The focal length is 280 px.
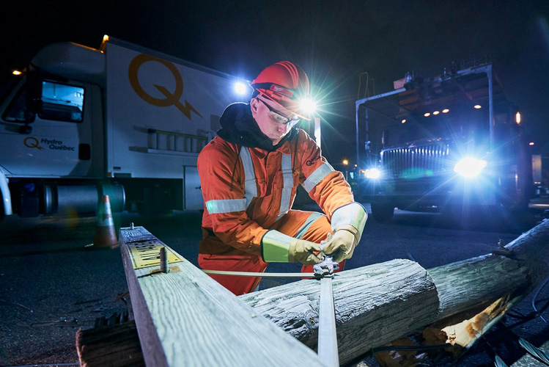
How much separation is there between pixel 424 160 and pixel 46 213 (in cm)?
749

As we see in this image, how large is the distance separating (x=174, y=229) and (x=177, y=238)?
1026 millimetres

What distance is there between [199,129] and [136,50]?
1.95 m

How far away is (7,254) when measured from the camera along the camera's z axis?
4.15 m

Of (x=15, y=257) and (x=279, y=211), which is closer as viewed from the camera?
(x=279, y=211)

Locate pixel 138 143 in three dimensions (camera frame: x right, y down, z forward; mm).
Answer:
(-2713, -799, 5598)

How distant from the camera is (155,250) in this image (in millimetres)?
1724

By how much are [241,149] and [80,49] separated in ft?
17.0

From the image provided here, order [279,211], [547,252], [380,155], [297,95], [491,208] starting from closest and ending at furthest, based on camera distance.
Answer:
[297,95] → [279,211] → [547,252] → [491,208] → [380,155]

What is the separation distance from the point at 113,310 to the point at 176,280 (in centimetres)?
174

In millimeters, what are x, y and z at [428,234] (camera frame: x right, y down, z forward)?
(3075, 1018, 5590)

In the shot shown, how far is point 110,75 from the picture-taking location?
209 inches

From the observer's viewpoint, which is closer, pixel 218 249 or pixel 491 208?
pixel 218 249

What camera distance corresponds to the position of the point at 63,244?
484 centimetres

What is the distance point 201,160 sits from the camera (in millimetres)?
1631

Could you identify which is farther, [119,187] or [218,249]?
[119,187]

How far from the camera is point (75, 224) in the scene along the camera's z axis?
7.08 m

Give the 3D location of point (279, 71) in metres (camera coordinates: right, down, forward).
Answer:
(0.03, -0.62, 1.54)

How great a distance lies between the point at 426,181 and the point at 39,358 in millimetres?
5955

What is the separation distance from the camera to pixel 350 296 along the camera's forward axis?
1406 millimetres

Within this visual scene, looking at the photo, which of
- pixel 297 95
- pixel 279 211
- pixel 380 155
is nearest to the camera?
pixel 297 95

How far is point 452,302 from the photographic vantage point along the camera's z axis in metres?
1.84

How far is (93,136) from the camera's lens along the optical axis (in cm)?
551
